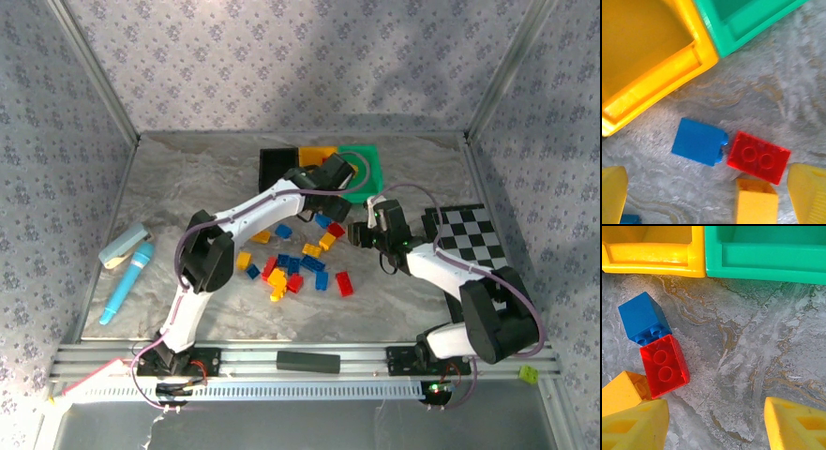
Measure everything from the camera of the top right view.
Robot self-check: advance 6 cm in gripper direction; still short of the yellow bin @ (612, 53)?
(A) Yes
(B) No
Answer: (A)
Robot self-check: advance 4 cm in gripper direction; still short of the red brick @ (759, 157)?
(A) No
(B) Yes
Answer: (B)
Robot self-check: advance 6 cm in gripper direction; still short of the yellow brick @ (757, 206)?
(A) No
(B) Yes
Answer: (A)
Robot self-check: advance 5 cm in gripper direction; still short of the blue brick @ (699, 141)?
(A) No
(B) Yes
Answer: (B)
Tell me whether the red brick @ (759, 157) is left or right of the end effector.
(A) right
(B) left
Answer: (A)
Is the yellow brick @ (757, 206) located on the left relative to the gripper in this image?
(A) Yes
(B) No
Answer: (B)
